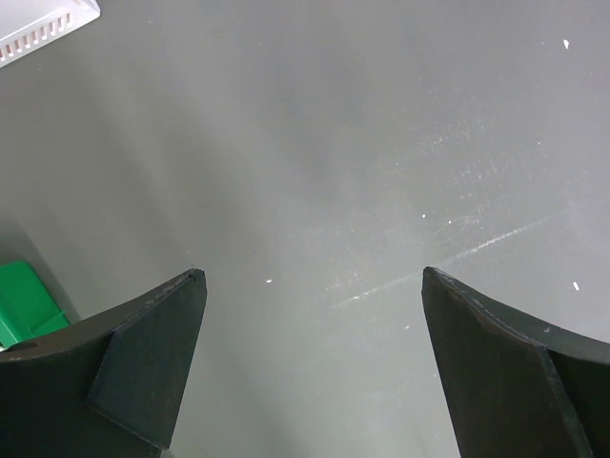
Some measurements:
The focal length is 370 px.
**Question:** Are my finger tips less than 60 cm off from the green plastic crate at (30, 314)?
**Answer:** yes

